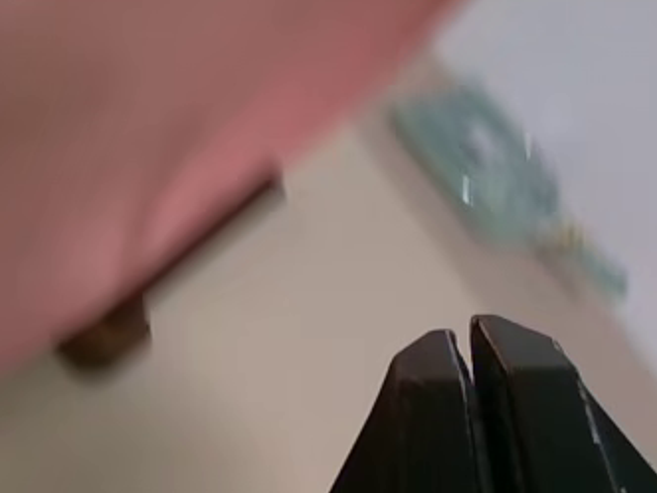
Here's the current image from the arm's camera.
A string stretched from pixel (487, 155) to pixel (452, 432) would measure 0.518 m.
By my estimate, pixel (501, 228) is 0.546 m from the camera.
The camera is separated from pixel (452, 432) by 0.069 m.
From where the picture was taken, pixel (529, 210) is about 0.592 m away.
